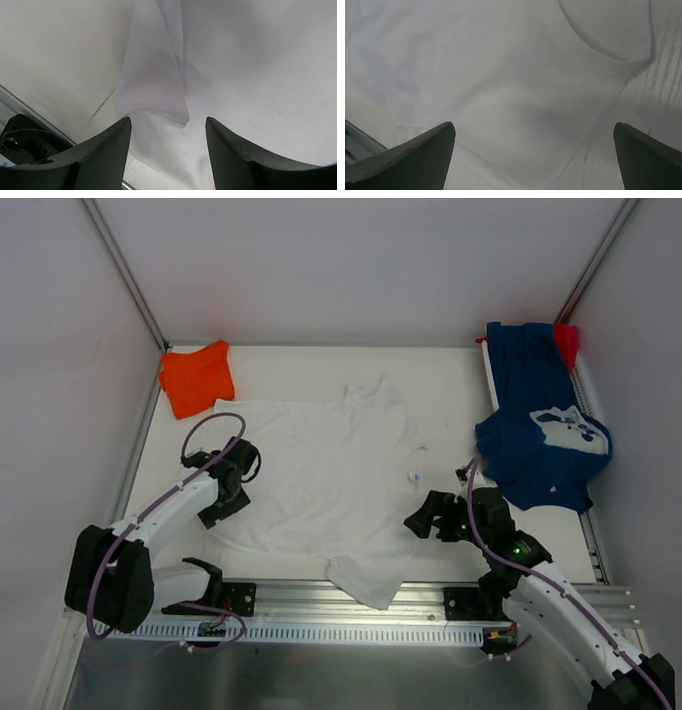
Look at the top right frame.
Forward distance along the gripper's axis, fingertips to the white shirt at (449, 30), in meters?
Something like 0.133 meters.
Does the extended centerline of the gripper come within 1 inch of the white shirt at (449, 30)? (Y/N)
N
